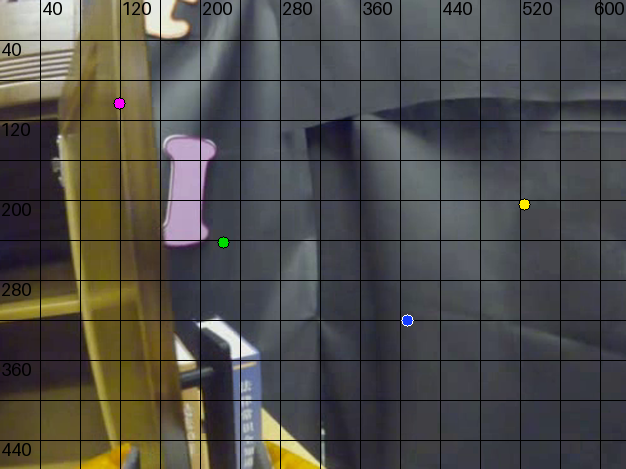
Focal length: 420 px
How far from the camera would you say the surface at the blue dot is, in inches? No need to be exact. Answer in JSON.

{"result_in": 31}

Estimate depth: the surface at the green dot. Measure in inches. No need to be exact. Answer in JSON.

{"result_in": 43}

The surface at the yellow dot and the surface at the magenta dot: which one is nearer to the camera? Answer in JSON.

{"result": "surface at the magenta dot"}

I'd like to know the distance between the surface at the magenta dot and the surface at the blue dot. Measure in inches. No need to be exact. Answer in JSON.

{"result_in": 30}

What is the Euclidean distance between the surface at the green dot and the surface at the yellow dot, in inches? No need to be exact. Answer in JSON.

{"result_in": 31}

